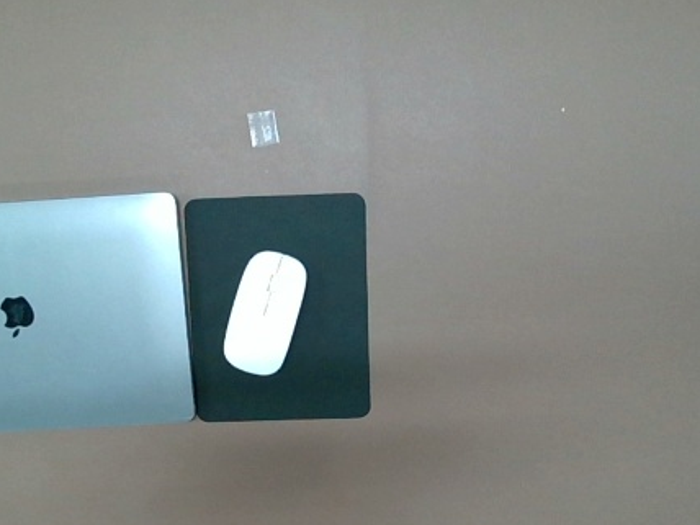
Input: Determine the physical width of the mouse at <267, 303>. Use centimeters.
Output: That'd be about 6.0cm.
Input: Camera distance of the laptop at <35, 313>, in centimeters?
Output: Approximately 57.6cm.
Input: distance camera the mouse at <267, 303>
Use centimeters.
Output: I'd estimate 56.1cm.
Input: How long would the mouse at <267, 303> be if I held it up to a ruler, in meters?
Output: Estimated 0.111m.
